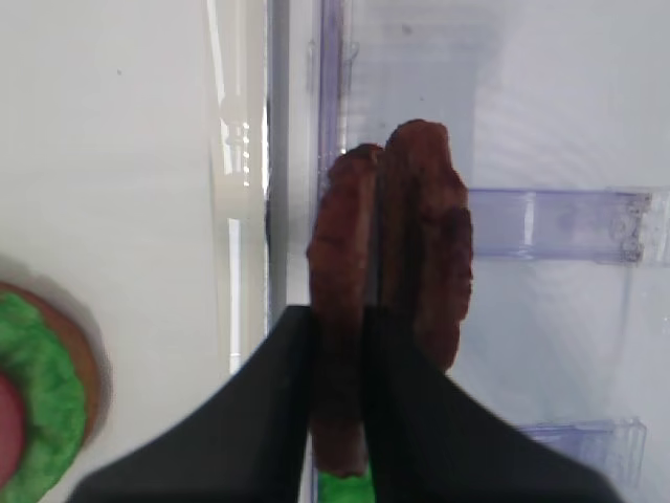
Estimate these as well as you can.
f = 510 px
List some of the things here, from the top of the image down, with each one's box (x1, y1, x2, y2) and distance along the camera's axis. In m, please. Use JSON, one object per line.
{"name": "clear plastic organizer", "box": [316, 0, 670, 503], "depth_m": 0.238}
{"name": "green toy lettuce", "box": [0, 293, 87, 503], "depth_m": 0.214}

